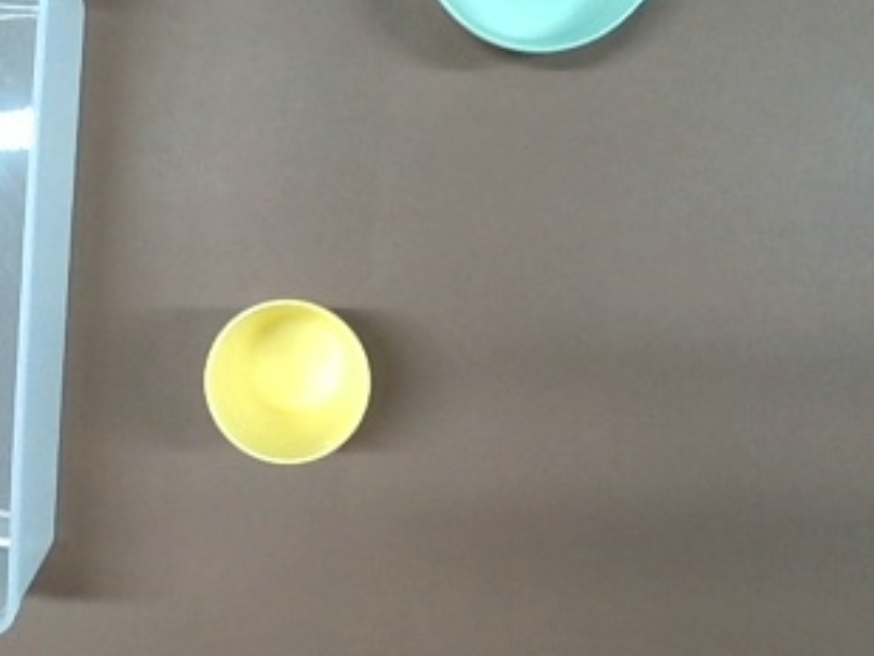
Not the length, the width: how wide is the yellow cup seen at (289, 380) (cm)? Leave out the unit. 8.3
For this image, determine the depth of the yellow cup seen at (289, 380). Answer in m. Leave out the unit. 0.582
